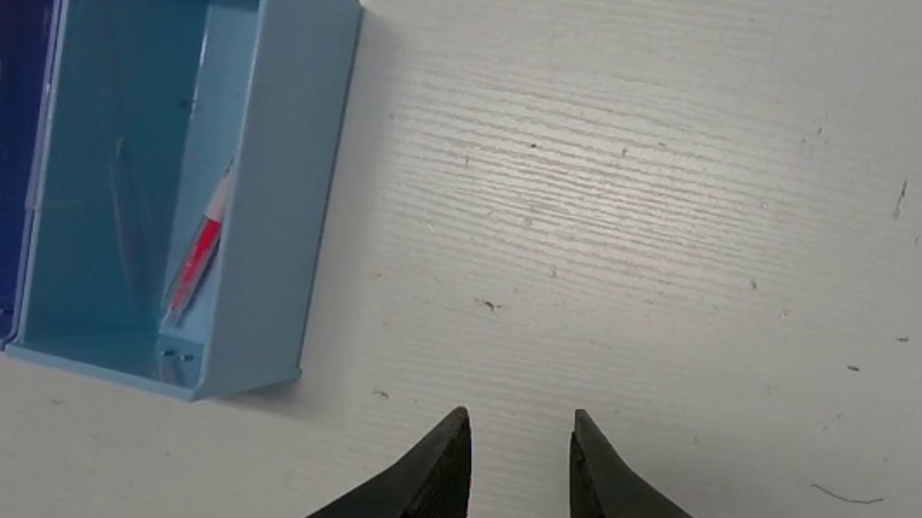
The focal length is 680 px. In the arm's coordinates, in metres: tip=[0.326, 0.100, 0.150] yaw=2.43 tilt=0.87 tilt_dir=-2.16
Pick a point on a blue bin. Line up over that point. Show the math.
Blue bin: pixel (208, 38)
Spot straight below the gripper: (579, 382)
Offset right in the image ~ -0.165 m
Offset up in the image ~ 0.150 m
Image right, in the arm's axes = (cos(yaw), sin(yaw)) = (cos(2.43), sin(2.43)) = (-0.757, 0.653)
Image up, in the arm's axes = (-sin(yaw), cos(yaw)) = (-0.653, -0.757)
Move = offset right * image right + offset up * image up = -0.165 * (-0.757, 0.653) + 0.150 * (-0.653, -0.757) = (0.027, -0.221) m
New position = tip + move = (0.326, 0.100) + (0.027, -0.221) = (0.353, -0.121) m
Length of the move = sqrt(0.027**2 + (-0.221)**2) = 0.223 m
Lined up to begin with (within 0.02 m)? 0.223 >= 0.02, so no
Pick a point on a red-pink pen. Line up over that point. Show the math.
Red-pink pen: pixel (195, 261)
Spot straight below the gripper: (579, 382)
Offset right in the image ~ -0.171 m
Offset up in the image ~ 0.052 m
Image right, in the arm's axes = (cos(yaw), sin(yaw)) = (cos(2.43), sin(2.43)) = (-0.757, 0.653)
Image up, in the arm's axes = (-sin(yaw), cos(yaw)) = (-0.653, -0.757)
Move = offset right * image right + offset up * image up = -0.171 * (-0.757, 0.653) + 0.052 * (-0.653, -0.757) = (0.095, -0.151) m
New position = tip + move = (0.326, 0.100) + (0.095, -0.151) = (0.421, -0.051) m
Length of the move = sqrt(0.095**2 + (-0.151)**2) = 0.178 m
Lined up to begin with (within 0.02 m)? 0.178 >= 0.02, so no
